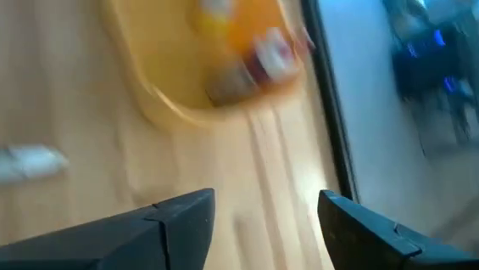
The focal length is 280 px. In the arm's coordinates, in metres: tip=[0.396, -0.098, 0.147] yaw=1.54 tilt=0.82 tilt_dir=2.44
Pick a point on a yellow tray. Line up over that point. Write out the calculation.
Yellow tray: pixel (163, 47)
Going straight down, the gripper lands at: (156, 212)
Error right in the picture ≈ -0.010 m (measured parallel to the ground, though from here the point appears right of the landing spot)
Error up in the picture ≈ 0.155 m
Picture right, in the arm's axes = (cos(yaw), sin(yaw)) = (cos(1.54), sin(1.54)) = (0.031, 1.000)
Picture up, in the arm's axes = (-sin(yaw), cos(yaw)) = (-1.000, 0.031)
Move = error right × picture right + error up × picture up = -0.010 × (0.031, 1.000) + 0.155 × (-1.000, 0.031) = (-0.155, -0.005) m
New position = tip + move = (0.396, -0.098) + (-0.155, -0.005) = (0.241, -0.103) m
Length of the move = √((-0.155)² + (-0.005)²) = 0.155 m
Lined up before moving (within 0.02 m)? 0.155 ≥ 0.02, so no
